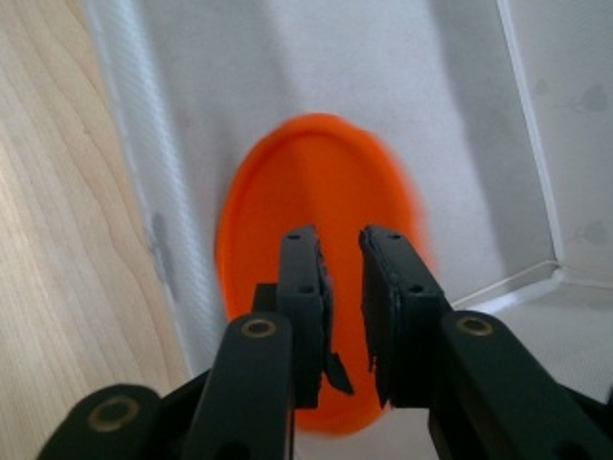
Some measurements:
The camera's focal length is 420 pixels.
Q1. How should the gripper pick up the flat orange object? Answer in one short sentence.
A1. Grip it gently by its raised rim.

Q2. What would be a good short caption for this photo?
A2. Black gripper above an orange disc

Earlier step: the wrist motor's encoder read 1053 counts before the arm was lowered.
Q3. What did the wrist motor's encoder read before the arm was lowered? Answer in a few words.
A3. 1053 counts

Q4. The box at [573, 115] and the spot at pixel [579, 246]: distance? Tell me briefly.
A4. I'd say 3.8 in.

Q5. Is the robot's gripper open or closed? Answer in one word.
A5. Open

